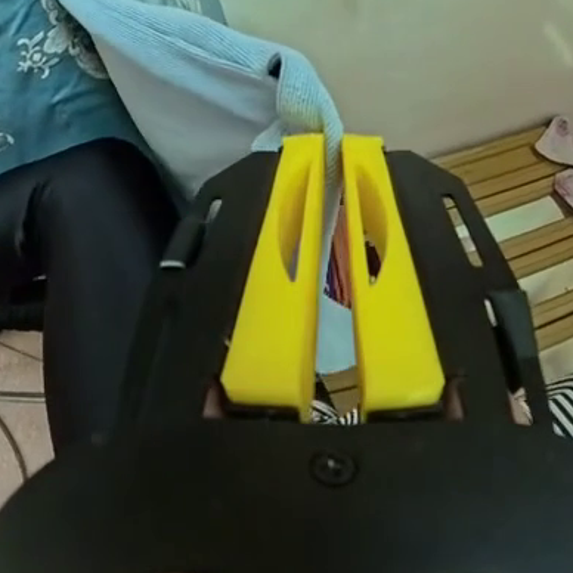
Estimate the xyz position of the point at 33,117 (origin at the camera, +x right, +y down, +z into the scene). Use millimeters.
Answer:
(-423, -240, 572)

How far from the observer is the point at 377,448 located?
60 mm

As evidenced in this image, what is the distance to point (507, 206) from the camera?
2481 mm

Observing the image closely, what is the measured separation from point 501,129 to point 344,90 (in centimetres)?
132.8

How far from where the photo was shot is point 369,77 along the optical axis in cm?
208.6

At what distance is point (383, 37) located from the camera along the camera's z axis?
6.020 feet

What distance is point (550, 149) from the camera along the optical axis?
2422mm

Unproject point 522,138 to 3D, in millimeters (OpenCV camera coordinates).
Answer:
(1738, -1001, 2578)

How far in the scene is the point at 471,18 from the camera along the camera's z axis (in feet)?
5.685

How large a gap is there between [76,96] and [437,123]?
8.150ft

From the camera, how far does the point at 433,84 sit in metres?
2.174

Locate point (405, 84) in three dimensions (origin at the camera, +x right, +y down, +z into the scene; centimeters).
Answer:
(70.2, -116.2, 215.8)

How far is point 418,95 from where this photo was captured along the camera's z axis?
2243 mm

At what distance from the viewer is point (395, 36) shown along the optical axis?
183.0cm
